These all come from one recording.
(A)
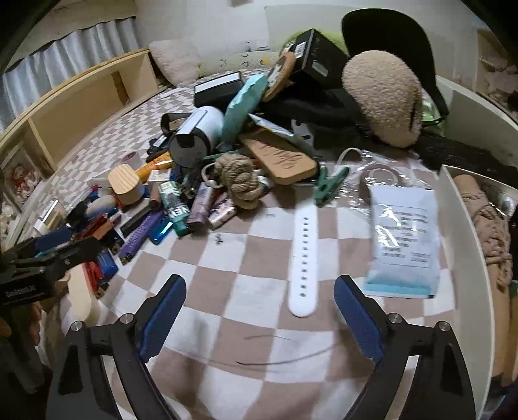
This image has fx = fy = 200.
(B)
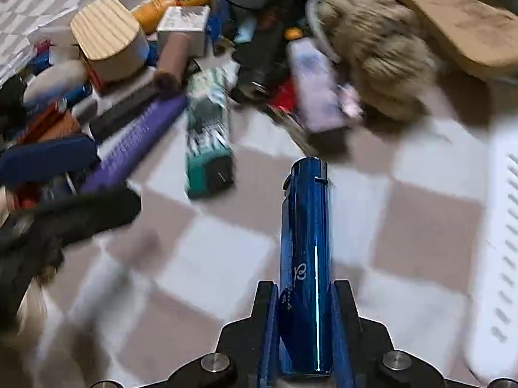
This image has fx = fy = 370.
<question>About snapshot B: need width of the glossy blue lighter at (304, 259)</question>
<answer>Somewhere near 0.017 metres.</answer>
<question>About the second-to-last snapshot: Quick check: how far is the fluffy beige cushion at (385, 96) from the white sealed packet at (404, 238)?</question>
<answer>Around 0.185 metres, point to point.</answer>
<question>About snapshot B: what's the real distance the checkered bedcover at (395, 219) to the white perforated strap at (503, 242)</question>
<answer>Just about 0.042 metres.</answer>
